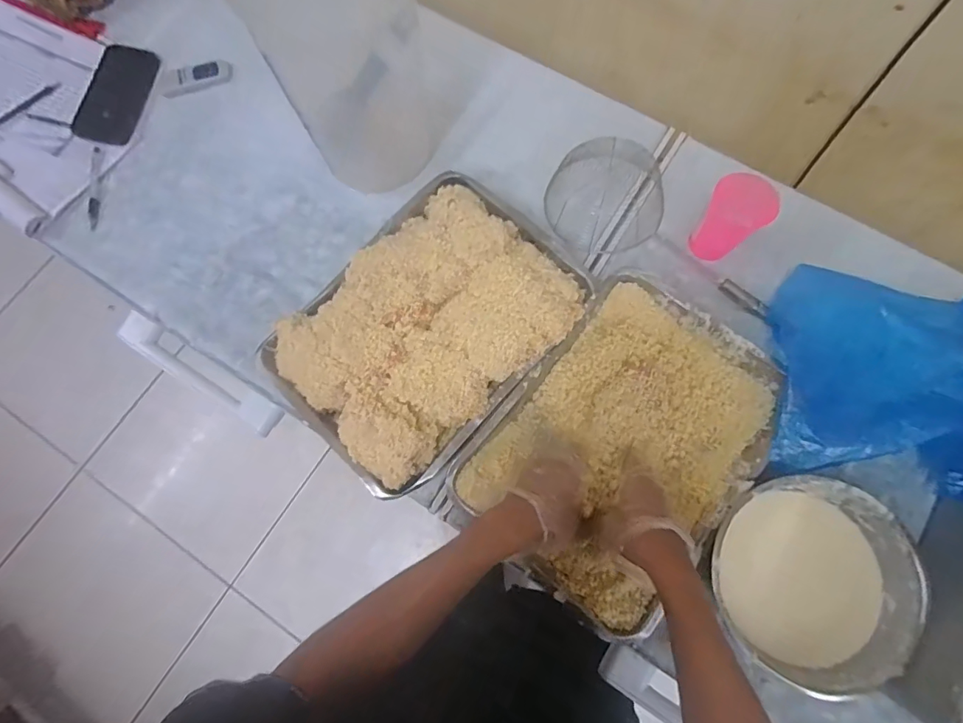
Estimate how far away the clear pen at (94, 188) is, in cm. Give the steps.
Edges: (97, 146), (93, 230)
Actual size across the view ≈ 12.7 cm
Size in the image = √((97 - 93)² + (230 - 146)²) = 84 px
Focal length ≈ 480 px
Depth = focal length · actual size / size in the image = 480 · 12.7 / 84 = 72.6 cm
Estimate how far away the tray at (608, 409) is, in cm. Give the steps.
Edges: (734, 333), (535, 575)
Actual size across the view ≈ 38.9 cm
Size in the image = √((734 - 535)² + (575 - 333)²) = 313 px
Depth = focal length · actual size / size in the image = 480 · 38.9 / 313 = 59.7 cm
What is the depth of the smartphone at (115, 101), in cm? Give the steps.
Edges: (136, 48), (96, 142)
Actual size across the view ≈ 16.3 cm
Size in the image = √((136 - 96)² + (142 - 48)²) = 102 px
Depth = focal length · actual size / size in the image = 480 · 16.3 / 102 = 76.7 cm
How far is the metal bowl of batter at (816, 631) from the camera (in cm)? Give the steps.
Edges: (819, 475), (819, 699)
Actual size across the view ≈ 25.5 cm
Size in the image = 699 - 475 = 224 px
Depth = focal length · actual size / size in the image = 480 · 25.5 / 224 = 54.6 cm
